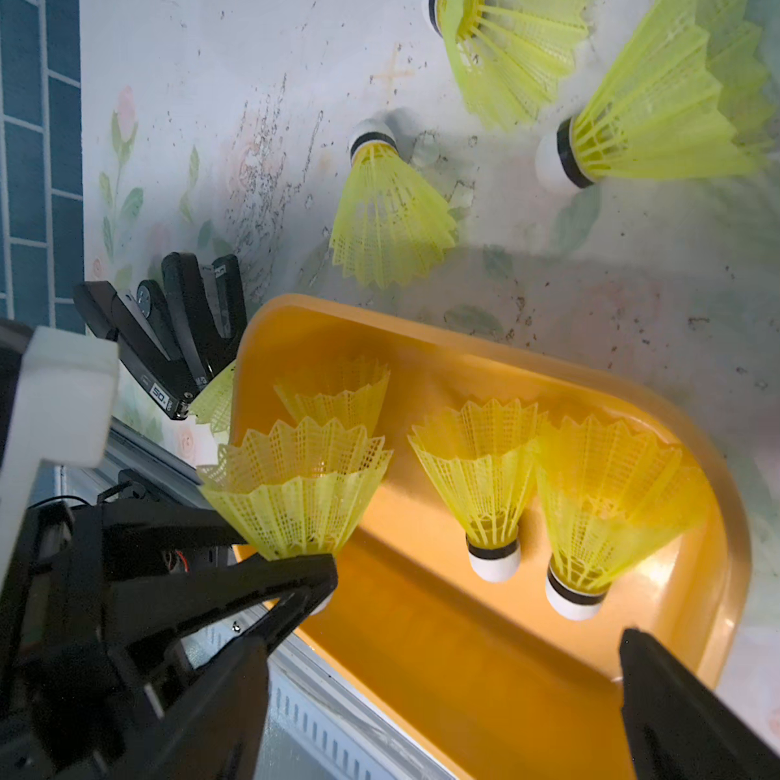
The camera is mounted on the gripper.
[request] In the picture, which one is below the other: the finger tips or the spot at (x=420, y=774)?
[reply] The spot at (x=420, y=774) appears below the finger tips in the picture.
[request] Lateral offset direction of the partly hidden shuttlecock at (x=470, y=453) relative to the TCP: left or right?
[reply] Right, judging by the image.
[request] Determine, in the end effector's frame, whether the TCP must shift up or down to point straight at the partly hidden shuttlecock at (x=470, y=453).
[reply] It's down in the gripper's frame.
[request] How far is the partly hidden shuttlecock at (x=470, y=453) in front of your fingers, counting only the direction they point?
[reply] Around 0.11 m to go.
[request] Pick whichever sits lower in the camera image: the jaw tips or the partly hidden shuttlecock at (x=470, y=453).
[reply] The jaw tips are lower in the camera image.
